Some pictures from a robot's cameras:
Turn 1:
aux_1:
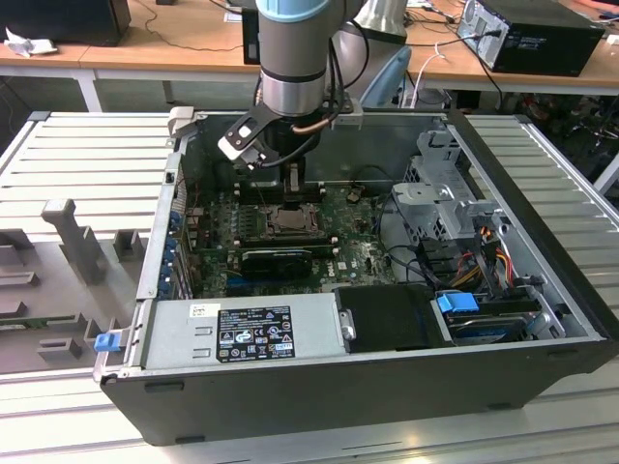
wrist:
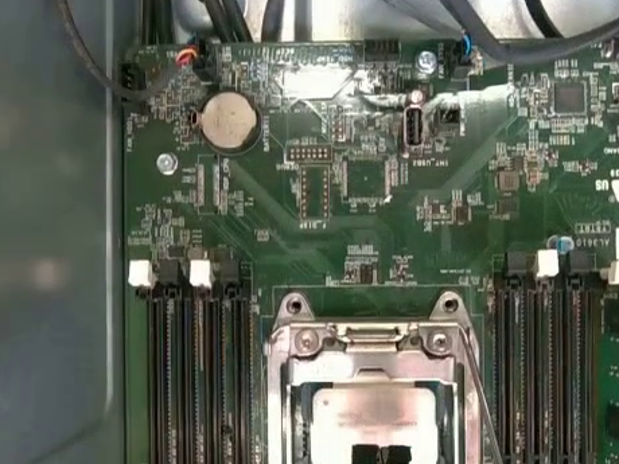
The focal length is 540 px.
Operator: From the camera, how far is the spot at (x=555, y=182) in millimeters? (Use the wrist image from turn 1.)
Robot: Depth: 186 mm.
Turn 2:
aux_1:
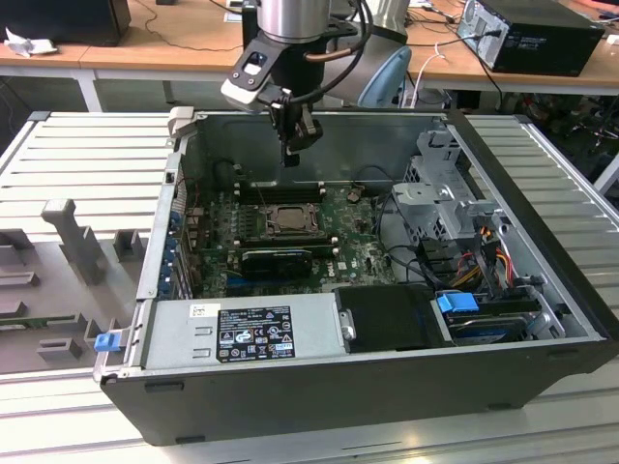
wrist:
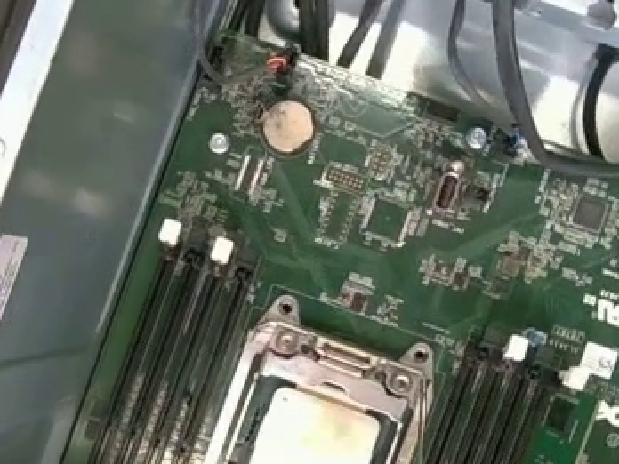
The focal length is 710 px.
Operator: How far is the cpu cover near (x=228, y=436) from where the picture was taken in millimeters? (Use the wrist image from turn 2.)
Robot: Approximately 265 mm.
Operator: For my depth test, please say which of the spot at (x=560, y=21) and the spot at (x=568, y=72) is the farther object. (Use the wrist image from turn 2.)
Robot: It's the spot at (x=568, y=72).
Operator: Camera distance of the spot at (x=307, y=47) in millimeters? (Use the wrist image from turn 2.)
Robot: I'd estimate 294 mm.
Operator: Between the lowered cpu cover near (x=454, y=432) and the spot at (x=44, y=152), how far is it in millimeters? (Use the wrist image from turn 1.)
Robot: Straight line: 157 mm.
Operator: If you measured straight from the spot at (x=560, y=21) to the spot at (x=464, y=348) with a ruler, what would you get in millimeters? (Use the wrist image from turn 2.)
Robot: Close to 123 mm.
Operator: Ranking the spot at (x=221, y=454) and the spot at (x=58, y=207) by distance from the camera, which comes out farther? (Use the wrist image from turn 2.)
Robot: The spot at (x=221, y=454) is further away.
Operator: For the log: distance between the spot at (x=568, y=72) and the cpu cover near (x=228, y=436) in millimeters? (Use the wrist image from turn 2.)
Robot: I get 202 mm.
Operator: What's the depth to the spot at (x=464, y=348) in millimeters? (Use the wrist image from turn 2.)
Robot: Roughly 274 mm.
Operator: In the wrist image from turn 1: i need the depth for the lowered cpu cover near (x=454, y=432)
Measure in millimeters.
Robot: About 179 mm.
